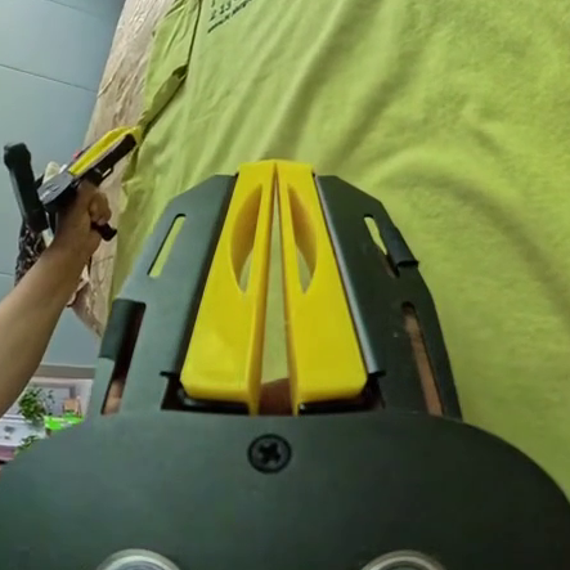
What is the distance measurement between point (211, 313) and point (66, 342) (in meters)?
2.13

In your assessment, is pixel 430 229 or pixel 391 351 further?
pixel 430 229

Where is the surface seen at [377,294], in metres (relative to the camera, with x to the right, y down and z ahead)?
(0.020, 0.002, 0.080)

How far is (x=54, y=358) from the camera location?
1777 millimetres

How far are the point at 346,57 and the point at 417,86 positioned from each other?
0.217 ft

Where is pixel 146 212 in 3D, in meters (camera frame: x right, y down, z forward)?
(-0.208, -0.100, 0.506)

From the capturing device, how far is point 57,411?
450.0 centimetres

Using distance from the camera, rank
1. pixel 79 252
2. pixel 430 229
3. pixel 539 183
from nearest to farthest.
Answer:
1. pixel 539 183
2. pixel 430 229
3. pixel 79 252

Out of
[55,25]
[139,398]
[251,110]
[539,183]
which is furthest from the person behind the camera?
[55,25]

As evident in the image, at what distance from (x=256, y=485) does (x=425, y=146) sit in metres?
0.16

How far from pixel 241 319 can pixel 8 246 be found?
2.09 m

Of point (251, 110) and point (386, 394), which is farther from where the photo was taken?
point (251, 110)

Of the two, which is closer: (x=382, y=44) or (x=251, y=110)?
(x=382, y=44)

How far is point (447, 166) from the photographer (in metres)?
0.14

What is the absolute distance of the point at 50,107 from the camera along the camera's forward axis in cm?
164.3

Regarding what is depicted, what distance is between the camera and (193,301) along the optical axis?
0.08 meters

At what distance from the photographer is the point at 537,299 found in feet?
0.38

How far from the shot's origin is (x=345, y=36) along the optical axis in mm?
195

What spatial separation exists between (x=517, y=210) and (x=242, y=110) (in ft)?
0.85

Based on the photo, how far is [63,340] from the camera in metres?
1.80

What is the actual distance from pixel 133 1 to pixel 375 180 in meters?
1.65

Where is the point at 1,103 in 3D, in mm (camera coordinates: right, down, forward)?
(-1620, -899, 1464)

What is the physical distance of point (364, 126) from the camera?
18.5 centimetres
